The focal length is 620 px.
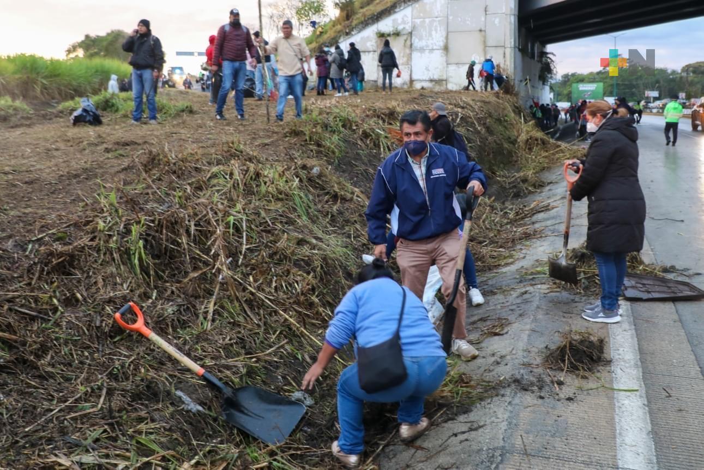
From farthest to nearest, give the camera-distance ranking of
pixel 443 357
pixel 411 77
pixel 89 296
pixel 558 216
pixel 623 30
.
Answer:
pixel 623 30, pixel 411 77, pixel 558 216, pixel 89 296, pixel 443 357

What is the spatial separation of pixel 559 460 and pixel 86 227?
403 centimetres

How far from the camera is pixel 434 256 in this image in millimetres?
4809

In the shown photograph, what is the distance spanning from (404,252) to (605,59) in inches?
2415

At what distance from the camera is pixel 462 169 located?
475 cm

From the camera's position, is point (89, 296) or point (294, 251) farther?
point (294, 251)

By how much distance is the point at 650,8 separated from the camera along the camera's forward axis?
2842 cm

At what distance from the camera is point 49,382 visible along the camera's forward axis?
3891mm

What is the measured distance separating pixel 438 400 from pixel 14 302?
3006 mm

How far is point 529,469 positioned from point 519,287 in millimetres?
3162

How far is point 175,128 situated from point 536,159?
314 inches

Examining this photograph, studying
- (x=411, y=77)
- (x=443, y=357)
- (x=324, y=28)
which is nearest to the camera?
(x=443, y=357)

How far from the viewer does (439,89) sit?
83.0ft

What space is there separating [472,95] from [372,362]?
1524cm

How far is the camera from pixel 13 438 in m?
3.42

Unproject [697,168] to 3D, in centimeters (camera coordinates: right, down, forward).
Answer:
(749, -143, 1350)

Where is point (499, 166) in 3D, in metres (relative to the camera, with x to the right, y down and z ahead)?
(3.09, -1.44, 13.00)

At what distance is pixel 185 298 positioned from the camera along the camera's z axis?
5023 mm

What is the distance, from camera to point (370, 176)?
29.1ft

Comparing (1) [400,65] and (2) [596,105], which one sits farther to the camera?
(1) [400,65]

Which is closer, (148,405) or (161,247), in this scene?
(148,405)

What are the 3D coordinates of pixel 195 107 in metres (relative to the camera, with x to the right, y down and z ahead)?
(-3.47, -2.83, 13.80)

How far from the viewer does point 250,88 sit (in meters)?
17.0
